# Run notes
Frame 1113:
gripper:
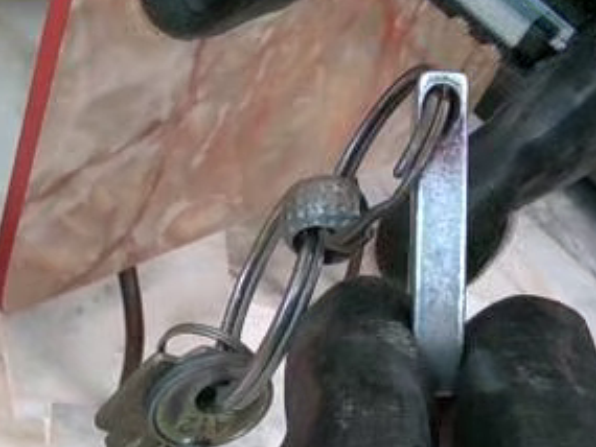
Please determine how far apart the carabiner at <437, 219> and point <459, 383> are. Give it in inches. 0.8 inches.
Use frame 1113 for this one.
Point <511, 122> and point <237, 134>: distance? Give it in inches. 29.3 inches.
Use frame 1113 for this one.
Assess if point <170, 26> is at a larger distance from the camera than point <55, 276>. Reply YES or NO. NO.
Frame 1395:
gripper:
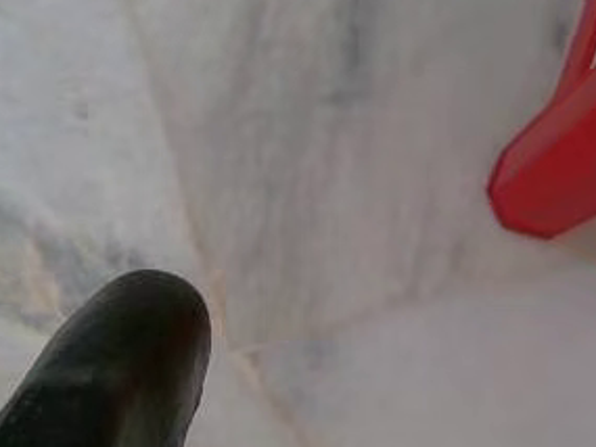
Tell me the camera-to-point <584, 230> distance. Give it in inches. 26.5 inches.
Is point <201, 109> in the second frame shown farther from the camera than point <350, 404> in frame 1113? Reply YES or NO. YES.
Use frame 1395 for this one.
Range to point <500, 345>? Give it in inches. 25.6 inches.
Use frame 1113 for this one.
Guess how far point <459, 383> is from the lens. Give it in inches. 3.4 inches.
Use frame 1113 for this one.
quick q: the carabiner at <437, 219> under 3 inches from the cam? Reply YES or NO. NO.
